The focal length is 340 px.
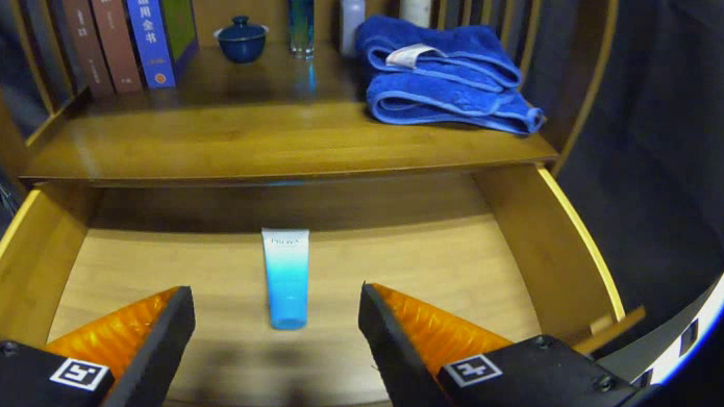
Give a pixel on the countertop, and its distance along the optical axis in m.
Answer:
(249, 130), 0.309 m

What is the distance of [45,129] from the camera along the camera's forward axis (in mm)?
238

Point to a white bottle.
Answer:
(352, 11)

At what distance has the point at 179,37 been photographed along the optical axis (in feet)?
1.178

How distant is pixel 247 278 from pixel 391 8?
0.498 metres

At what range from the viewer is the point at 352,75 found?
0.412m

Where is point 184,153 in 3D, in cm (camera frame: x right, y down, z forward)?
(-15.8, -4.9, 27.4)

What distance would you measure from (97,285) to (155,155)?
178mm

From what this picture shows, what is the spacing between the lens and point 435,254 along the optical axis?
359mm

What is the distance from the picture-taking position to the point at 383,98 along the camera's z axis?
324 mm

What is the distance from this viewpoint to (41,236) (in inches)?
8.56

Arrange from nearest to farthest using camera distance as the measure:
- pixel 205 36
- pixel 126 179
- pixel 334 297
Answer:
1. pixel 126 179
2. pixel 334 297
3. pixel 205 36

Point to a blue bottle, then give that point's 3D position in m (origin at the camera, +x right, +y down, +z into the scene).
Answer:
(301, 9), at (-0.068, -0.295, 0.382)

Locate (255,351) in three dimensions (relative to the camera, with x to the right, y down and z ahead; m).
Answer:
(-0.082, 0.152, 0.263)

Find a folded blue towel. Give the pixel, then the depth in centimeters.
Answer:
(445, 67), 29.5 centimeters

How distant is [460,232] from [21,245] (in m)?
0.448

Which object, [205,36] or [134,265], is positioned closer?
[134,265]

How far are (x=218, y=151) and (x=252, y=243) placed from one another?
0.121m

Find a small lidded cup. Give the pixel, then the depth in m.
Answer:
(241,40), 0.376 m

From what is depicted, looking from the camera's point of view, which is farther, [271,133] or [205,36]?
[205,36]

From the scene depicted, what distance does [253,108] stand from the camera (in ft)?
1.113

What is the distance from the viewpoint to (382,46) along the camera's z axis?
0.291 meters

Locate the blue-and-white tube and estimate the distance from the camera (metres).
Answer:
(286,277), 0.303 metres
